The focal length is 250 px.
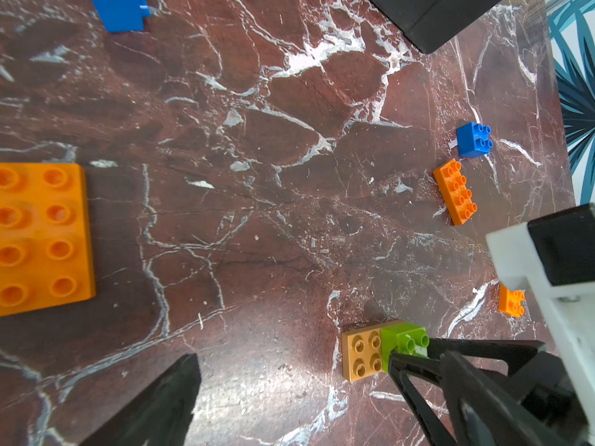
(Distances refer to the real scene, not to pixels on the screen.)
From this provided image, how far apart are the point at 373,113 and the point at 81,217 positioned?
22.8cm

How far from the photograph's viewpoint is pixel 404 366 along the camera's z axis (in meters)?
0.169

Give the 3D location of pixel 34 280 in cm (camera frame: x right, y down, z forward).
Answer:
(-11.8, 2.4, 12.4)

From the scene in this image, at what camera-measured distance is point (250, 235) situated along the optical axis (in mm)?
176

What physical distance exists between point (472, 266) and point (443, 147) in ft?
0.442

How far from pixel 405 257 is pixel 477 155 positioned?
0.559 feet

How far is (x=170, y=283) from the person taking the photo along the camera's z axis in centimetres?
15.4

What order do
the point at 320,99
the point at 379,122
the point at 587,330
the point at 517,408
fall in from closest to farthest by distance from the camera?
the point at 517,408 < the point at 587,330 < the point at 320,99 < the point at 379,122

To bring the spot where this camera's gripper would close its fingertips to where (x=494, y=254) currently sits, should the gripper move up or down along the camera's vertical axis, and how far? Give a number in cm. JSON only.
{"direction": "up", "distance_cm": 3.4}

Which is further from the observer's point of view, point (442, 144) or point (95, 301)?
point (442, 144)

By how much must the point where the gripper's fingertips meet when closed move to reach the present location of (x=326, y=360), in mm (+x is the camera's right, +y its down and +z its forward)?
(14, 47, 93)

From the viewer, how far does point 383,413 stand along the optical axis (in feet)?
0.668

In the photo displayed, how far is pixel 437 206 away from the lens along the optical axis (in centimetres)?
26.0

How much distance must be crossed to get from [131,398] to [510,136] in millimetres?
502

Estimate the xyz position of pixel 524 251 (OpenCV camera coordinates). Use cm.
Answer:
(11.4, 1.3, 11.5)

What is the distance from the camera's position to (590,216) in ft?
0.313

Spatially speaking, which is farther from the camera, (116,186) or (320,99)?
(320,99)

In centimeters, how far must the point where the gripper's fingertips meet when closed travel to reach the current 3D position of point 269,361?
9.0

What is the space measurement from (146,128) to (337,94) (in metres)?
0.150

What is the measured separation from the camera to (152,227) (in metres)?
0.154

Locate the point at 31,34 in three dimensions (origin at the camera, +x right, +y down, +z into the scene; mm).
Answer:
(-137, -92, 142)

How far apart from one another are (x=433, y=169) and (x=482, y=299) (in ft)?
0.515

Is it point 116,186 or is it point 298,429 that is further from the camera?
point 298,429

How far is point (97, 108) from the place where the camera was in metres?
0.149

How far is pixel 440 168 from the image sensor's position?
0.839ft

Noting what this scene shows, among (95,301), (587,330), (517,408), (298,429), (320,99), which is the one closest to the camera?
(517,408)

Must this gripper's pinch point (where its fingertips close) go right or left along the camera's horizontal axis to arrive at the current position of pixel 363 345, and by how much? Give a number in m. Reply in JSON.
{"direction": "right", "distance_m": 0.043}
